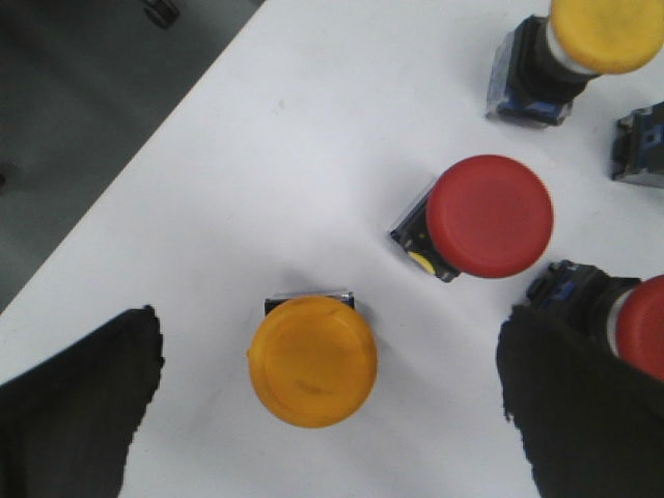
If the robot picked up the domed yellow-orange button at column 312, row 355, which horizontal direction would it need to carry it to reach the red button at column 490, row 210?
right
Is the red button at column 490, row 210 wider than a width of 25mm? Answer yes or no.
yes
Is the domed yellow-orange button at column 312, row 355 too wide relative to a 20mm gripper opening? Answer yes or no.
yes
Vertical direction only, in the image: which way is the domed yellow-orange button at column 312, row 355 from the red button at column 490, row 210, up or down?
down
